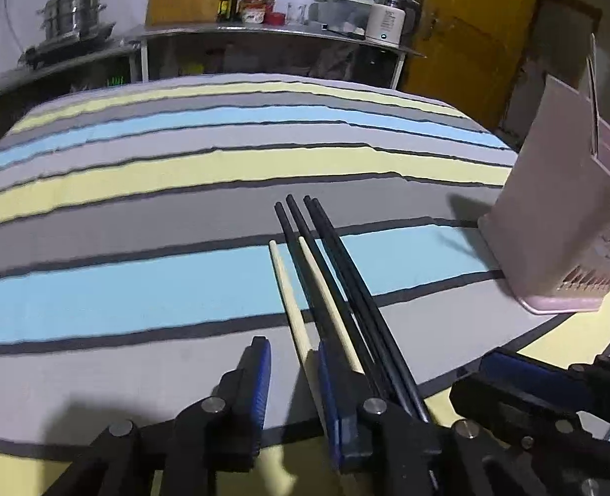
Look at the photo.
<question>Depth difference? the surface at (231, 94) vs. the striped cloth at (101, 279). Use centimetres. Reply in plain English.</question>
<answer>The surface at (231, 94) is farther by 19.9 centimetres.</answer>
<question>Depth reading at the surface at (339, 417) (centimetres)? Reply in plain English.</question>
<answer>It's 7.3 centimetres away.</answer>
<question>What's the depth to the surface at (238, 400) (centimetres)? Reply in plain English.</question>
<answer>Somewhere near 7.9 centimetres.</answer>
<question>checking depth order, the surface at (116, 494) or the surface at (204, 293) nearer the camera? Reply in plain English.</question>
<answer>The surface at (116, 494) is nearer.</answer>
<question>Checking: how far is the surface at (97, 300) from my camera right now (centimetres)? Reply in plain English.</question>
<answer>About 12.4 centimetres.</answer>
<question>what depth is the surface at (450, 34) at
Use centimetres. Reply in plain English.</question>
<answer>Its depth is about 109.4 centimetres.</answer>
